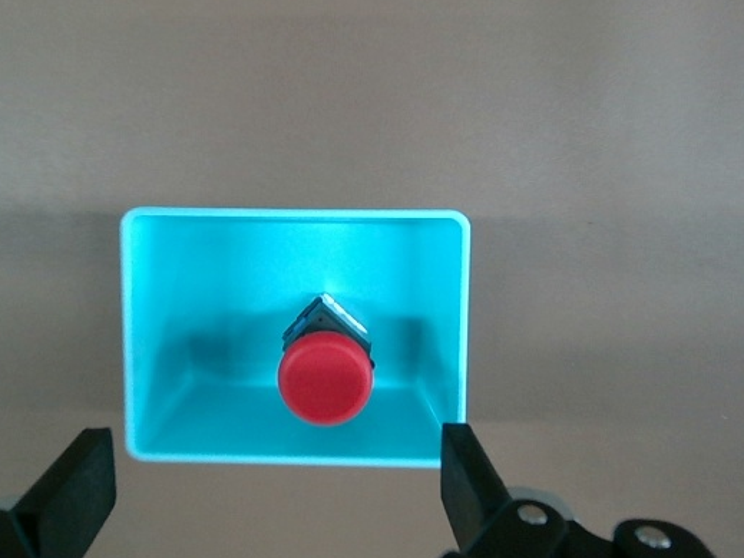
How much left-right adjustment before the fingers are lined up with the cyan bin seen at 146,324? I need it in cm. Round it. left 6
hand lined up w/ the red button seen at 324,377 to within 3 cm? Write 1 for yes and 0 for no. 1
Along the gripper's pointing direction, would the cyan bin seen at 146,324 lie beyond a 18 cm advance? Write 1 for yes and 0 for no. 0
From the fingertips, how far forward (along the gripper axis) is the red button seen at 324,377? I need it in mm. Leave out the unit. 58
